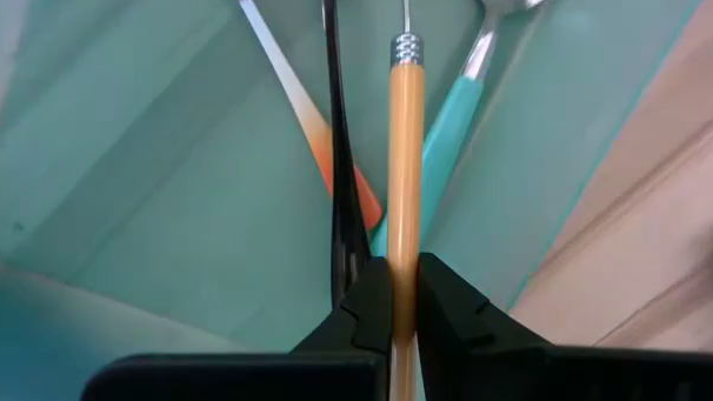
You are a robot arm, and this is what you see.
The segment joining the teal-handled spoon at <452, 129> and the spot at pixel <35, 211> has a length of 6.5in.
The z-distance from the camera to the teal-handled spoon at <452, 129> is 5.6in.
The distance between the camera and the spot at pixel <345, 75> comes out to 5.7in.
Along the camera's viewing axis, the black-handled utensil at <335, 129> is 5.8in out.
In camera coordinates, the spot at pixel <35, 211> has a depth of 5.9in.
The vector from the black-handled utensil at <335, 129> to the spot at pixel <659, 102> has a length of 5.4in.
